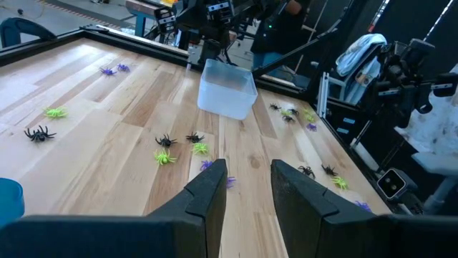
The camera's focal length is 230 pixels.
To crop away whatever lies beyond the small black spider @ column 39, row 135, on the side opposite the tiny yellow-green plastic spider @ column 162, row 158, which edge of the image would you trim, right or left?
Left.
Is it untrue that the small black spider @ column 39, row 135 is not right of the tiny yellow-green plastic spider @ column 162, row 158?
No.
